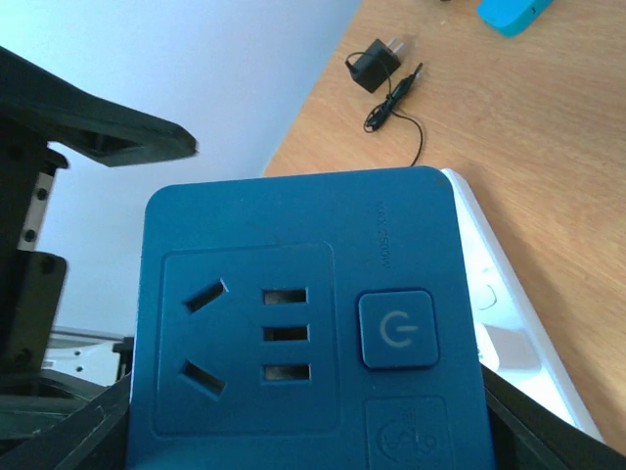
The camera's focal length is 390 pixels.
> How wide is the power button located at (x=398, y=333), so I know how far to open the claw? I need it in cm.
1.2 centimeters
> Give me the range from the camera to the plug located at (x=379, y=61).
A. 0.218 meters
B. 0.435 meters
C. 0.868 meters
B
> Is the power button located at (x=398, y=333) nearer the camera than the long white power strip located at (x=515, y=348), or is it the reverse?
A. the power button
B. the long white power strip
A
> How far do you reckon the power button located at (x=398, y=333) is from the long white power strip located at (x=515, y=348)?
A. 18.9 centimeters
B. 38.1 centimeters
A
